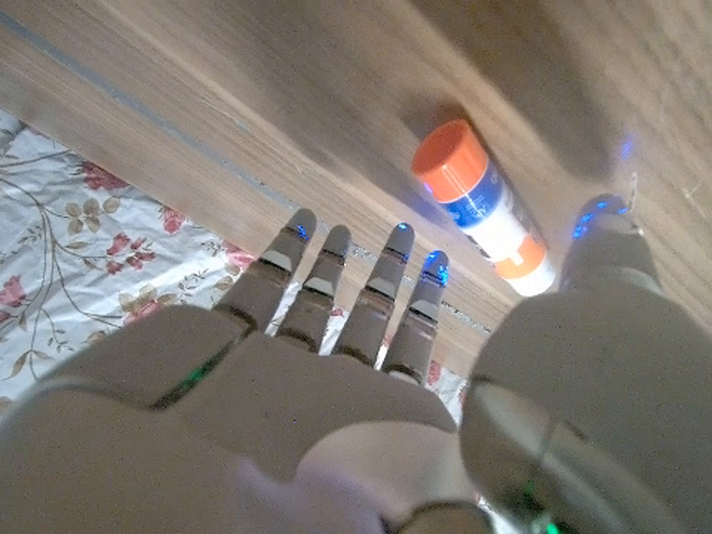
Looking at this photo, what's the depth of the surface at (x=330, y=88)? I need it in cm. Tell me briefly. Looks like 15.1 centimetres.
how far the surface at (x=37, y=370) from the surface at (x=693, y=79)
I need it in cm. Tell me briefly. That's roughly 59.6 centimetres.
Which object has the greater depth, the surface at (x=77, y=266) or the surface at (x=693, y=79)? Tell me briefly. The surface at (x=77, y=266), by depth.
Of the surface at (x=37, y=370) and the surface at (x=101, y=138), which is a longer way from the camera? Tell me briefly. Farther: the surface at (x=37, y=370)
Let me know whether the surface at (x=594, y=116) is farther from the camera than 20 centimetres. Nope.
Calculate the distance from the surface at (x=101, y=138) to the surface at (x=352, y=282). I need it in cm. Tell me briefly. Estimated: 28.6 centimetres.
